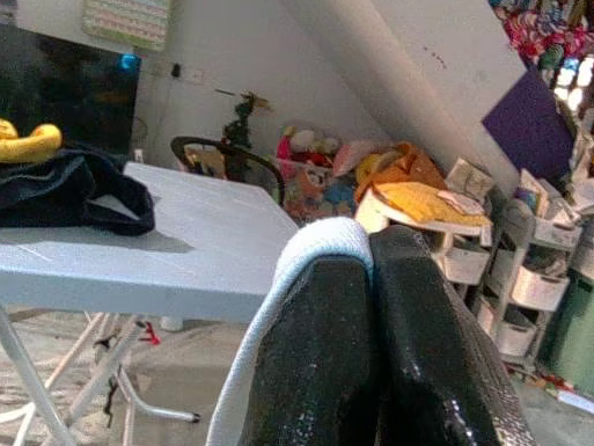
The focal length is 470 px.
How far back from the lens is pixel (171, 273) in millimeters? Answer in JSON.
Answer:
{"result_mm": 605}
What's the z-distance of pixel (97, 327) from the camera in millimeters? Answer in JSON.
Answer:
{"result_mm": 1031}
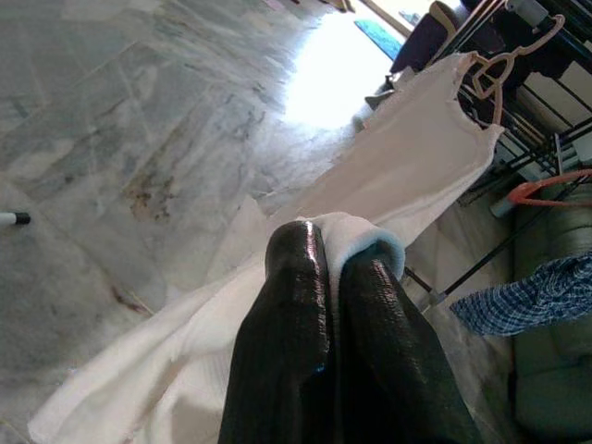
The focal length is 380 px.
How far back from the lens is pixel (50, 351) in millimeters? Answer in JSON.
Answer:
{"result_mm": 749}
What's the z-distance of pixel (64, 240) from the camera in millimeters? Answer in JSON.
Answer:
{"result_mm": 865}
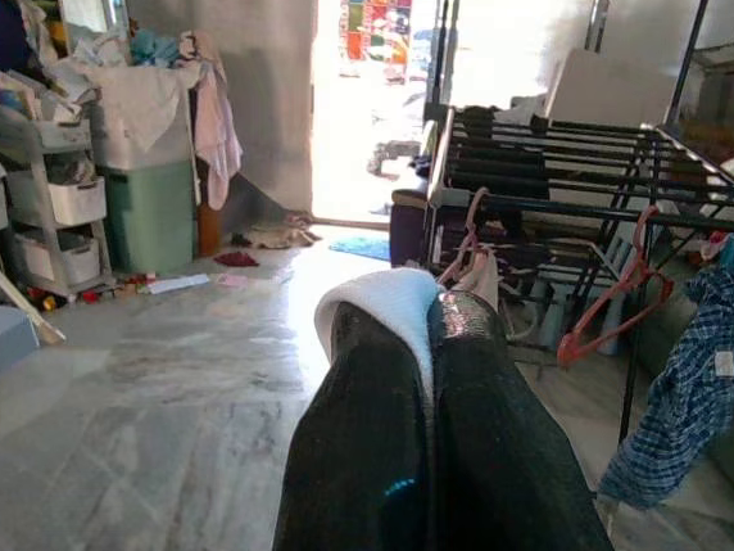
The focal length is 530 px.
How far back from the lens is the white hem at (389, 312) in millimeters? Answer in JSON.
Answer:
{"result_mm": 82}
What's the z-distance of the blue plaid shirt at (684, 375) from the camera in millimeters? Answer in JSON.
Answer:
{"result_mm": 819}
